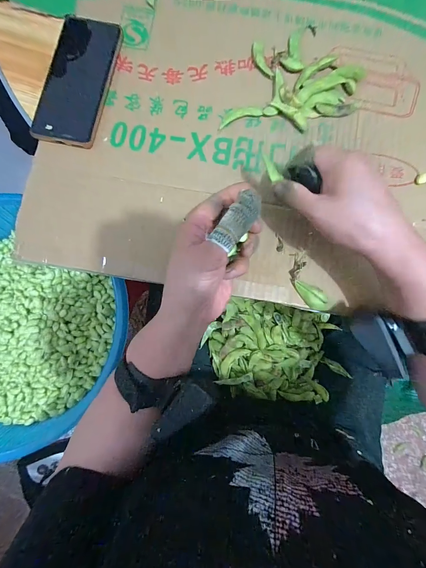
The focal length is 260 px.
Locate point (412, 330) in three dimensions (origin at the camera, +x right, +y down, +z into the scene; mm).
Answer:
(172, 40, 230)

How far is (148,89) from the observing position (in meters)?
0.329

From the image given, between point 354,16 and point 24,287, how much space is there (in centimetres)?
61.1

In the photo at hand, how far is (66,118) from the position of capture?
311 mm

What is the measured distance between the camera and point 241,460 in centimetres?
25.2

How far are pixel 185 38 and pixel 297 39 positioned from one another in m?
0.144

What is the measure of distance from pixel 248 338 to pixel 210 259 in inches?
11.55

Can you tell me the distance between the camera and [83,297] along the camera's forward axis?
44.2 cm

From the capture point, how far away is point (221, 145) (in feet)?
1.052

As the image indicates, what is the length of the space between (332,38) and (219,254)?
0.347m

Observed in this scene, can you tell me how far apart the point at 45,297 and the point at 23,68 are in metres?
0.314

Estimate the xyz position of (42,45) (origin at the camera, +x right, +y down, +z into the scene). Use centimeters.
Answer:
(-22.4, -31.4, 34.0)

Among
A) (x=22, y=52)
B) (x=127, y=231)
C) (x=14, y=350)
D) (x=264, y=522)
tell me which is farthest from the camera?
(x=14, y=350)

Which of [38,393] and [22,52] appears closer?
[22,52]

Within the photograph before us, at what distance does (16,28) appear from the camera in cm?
33.5

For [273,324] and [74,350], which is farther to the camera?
[273,324]

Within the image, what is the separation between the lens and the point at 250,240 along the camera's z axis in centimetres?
25.0

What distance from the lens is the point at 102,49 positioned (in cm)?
32.6

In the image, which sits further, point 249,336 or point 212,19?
point 249,336

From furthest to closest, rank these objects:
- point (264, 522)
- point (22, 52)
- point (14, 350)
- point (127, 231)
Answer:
point (14, 350) > point (22, 52) > point (127, 231) > point (264, 522)

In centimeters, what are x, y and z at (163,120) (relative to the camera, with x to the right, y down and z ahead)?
(-6.2, -20.4, 32.4)

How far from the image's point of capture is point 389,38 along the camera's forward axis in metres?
0.335

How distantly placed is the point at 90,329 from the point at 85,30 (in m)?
0.411
